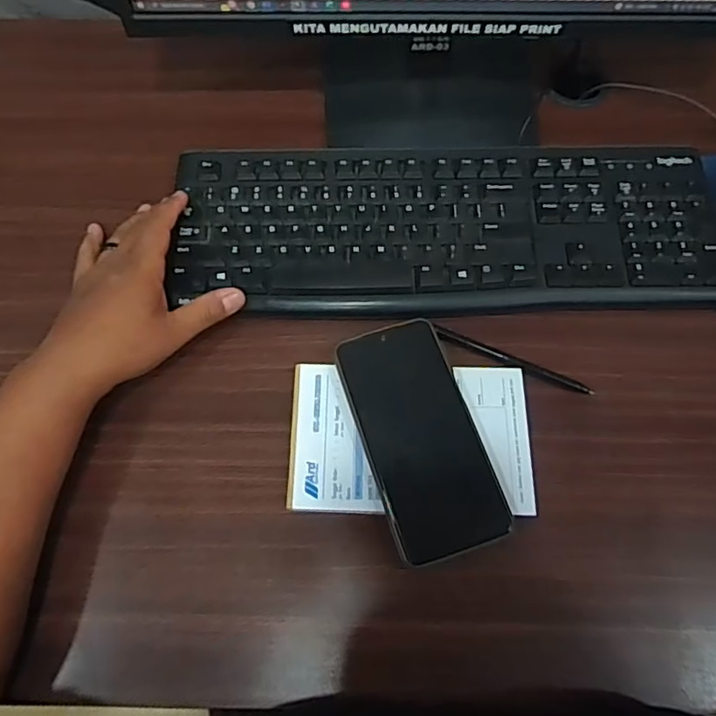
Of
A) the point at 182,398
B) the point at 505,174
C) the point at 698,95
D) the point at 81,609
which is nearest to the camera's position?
the point at 81,609

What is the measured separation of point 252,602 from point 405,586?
10.0 centimetres

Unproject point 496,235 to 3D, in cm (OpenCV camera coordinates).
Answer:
(11.0, -9.8, 45.5)

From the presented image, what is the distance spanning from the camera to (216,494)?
396 millimetres

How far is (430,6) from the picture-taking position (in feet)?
1.454

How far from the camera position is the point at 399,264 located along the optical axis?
0.446 meters

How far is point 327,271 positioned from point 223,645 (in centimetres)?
26.9

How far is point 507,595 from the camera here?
377mm

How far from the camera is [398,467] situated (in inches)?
15.41

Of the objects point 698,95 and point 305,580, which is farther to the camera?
point 698,95

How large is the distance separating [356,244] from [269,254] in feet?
0.227

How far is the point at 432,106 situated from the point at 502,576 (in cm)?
41.2

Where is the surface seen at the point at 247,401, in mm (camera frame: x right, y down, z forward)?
(-81, 32, 420)

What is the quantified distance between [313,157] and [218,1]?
132 millimetres

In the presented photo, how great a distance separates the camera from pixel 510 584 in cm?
37.8

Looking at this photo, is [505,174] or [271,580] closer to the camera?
[271,580]

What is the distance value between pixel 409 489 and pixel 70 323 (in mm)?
254

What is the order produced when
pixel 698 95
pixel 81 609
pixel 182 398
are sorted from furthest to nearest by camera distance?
pixel 698 95 → pixel 182 398 → pixel 81 609

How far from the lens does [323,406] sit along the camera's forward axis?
1.360ft

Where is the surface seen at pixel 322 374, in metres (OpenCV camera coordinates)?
(-0.026, 0.012, 0.423)

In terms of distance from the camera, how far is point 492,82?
521 mm

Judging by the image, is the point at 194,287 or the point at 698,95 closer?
the point at 194,287

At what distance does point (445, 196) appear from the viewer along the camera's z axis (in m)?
0.466
